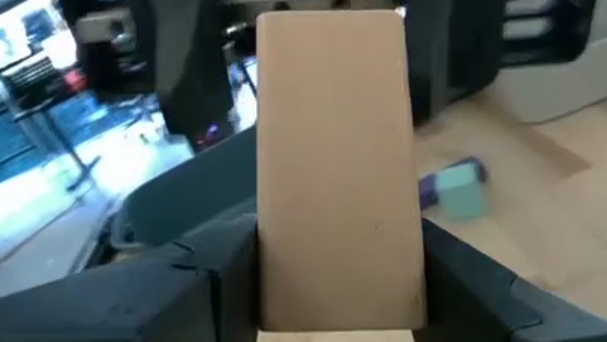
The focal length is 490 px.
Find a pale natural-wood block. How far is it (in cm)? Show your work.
Position in the image: (340, 224)
Edges: (334, 12), (343, 329)
Apparent size = sqrt((343 - 334)^2 + (329 - 12)^2) = 317 px
Actual size ≈ 6.0 cm
Depth = focal length * actual size / apparent size = 490 * 6.0 / 317 = 9.3 cm
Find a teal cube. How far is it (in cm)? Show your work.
Position in the image: (456, 180)
Edges: (455, 167), (465, 217)
Apparent size = sqrt((465 - 455)^2 + (217 - 167)^2) = 51 px
Actual size ≈ 4.0 cm
Depth = focal length * actual size / apparent size = 490 * 4.0 / 51 = 38.4 cm
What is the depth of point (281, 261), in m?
0.086
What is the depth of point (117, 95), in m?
0.193
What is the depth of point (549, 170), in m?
0.388
